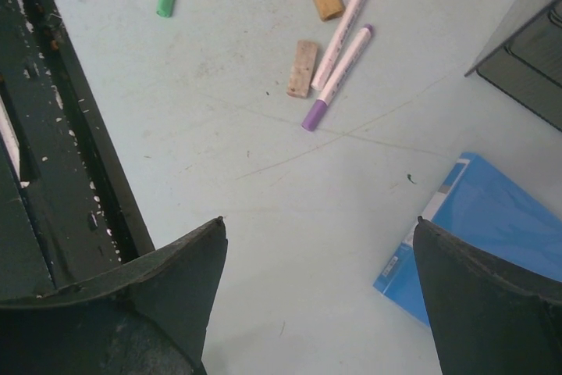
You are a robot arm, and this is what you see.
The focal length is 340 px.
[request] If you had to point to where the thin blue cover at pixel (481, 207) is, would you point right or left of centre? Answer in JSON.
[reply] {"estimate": "right"}
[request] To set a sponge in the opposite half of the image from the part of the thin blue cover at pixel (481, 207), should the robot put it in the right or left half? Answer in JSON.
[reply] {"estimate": "left"}
